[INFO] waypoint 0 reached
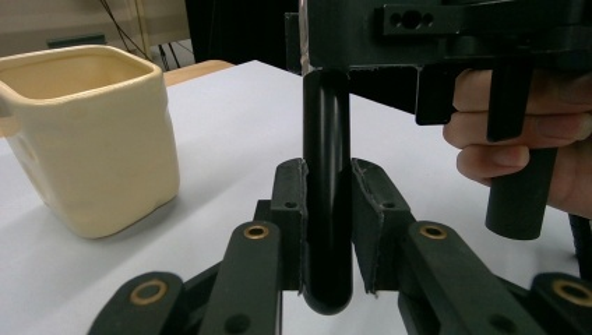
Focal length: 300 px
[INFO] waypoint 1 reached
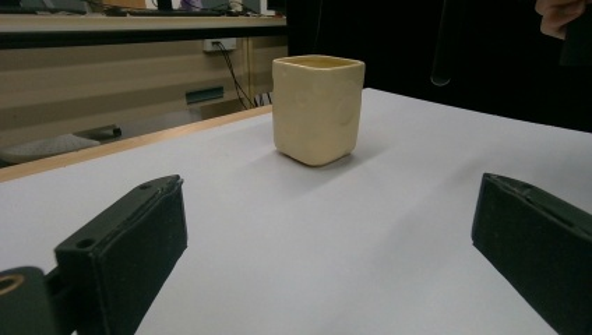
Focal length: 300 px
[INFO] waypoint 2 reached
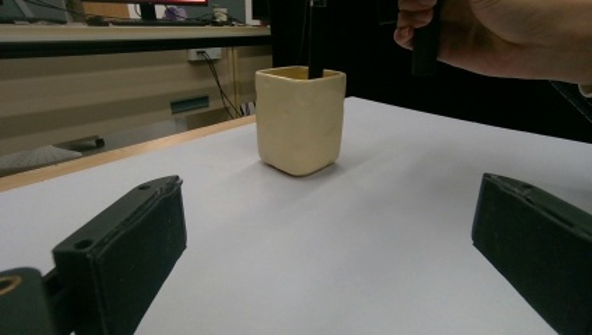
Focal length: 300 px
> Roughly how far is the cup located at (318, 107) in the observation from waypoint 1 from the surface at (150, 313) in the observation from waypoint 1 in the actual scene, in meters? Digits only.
0.223
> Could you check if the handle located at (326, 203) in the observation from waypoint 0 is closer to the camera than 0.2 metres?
Yes.
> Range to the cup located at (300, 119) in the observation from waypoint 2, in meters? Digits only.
0.310
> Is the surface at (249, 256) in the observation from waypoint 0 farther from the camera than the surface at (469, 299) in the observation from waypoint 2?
No.
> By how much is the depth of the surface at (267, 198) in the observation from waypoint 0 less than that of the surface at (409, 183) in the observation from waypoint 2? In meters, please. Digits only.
0.069
